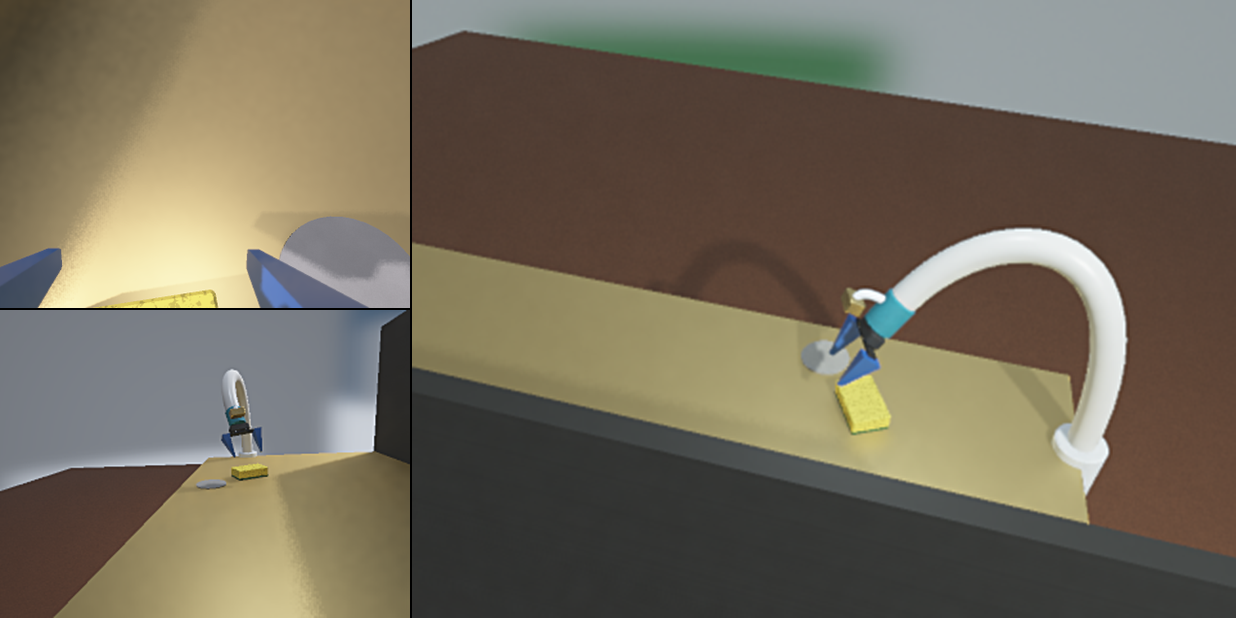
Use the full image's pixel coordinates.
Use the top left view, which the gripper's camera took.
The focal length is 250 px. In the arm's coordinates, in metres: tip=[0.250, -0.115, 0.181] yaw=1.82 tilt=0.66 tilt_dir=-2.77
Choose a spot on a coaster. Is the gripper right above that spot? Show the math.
Coaster: pixel (361, 267)
Going straight down, the gripper lands at: (174, 274)
Gap right in the image: about 0.134 m
Gap up in the image: about 0.003 m
Image right, in the arm's axes = (cos(yaw), sin(yaw)) = (cos(1.82), sin(1.82)) = (-0.247, 0.969)
Image up, in the arm's axes = (-sin(yaw), cos(yaw)) = (-0.969, -0.247)
Move = gap right * image right + gap up * image up = 0.134 * (-0.247, 0.969) + 0.003 * (-0.969, -0.247) = (-0.036, 0.129) m
Target = tip + move = (0.250, -0.115) + (-0.036, 0.129) = (0.214, 0.014) m
Length of the move = sqrt((-0.036)^2 + 0.129^2) = 0.134 m
Lined up (within 0.02 m)? 0.134 >= 0.02, so no
